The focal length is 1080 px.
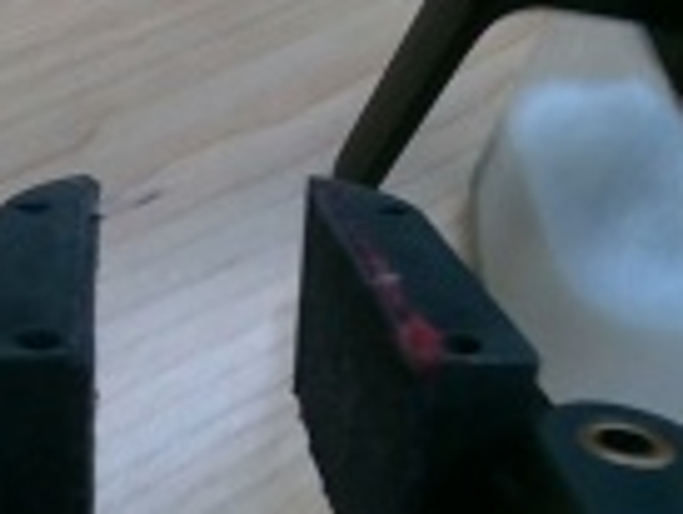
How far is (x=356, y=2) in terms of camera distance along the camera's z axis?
11.00 inches

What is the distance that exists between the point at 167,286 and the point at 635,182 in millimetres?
81

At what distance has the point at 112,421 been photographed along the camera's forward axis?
0.581 ft

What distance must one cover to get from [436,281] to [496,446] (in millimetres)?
15

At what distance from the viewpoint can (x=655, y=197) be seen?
0.190m

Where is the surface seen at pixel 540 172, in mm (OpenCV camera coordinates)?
(33, -15, 202)

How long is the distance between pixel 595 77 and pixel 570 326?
4.9 cm

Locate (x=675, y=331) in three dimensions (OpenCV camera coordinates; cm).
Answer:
(5.0, 1.1, 18.3)

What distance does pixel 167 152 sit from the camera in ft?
0.732

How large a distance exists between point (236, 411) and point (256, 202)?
5.1 centimetres

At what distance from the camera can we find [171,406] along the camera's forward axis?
0.182 metres

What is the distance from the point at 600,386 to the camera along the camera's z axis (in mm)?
194

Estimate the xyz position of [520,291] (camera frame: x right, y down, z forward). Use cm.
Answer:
(2.9, 0.6, 19.9)

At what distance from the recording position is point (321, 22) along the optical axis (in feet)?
0.885

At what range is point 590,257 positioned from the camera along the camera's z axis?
18.7 cm

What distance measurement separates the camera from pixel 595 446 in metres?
0.076

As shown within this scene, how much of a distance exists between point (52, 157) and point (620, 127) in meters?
0.105

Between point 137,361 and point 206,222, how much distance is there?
0.125ft
